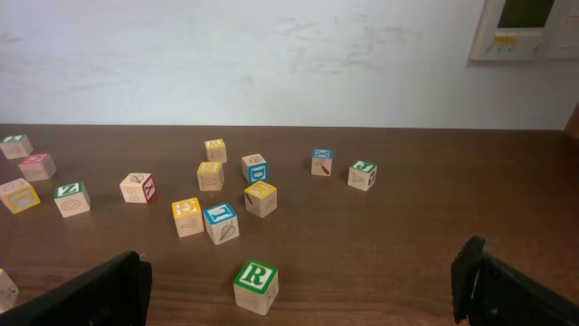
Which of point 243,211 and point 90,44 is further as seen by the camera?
point 90,44

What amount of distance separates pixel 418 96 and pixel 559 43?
0.839ft

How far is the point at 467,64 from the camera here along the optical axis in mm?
558

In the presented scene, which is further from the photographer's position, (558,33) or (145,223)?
(558,33)

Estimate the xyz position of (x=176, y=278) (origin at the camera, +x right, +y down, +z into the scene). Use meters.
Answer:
(-0.110, 0.117, 0.293)

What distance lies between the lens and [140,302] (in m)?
0.088

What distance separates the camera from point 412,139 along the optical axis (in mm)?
573

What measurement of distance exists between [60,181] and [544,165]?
2.555 feet

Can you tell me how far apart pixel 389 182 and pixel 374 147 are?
118 mm

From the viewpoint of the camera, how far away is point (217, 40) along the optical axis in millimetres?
542

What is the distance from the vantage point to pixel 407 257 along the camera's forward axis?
31.6cm

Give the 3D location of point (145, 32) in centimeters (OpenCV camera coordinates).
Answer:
(-26.1, -23.9, 53.7)

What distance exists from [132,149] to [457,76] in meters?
0.633

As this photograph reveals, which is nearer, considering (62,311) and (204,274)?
(62,311)

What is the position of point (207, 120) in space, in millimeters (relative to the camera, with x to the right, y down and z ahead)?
(-168, -87, 621)

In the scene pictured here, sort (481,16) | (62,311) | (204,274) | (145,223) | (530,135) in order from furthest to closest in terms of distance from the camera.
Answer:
(530,135), (481,16), (145,223), (204,274), (62,311)

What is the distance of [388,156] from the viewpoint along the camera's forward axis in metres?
0.513

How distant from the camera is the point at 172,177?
17.90 inches

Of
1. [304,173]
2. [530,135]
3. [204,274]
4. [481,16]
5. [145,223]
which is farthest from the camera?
[530,135]

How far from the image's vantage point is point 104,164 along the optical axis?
1.602 feet

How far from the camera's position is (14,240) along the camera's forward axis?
1.108ft

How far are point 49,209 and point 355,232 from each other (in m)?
0.400

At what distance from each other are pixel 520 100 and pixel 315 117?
41.9 centimetres
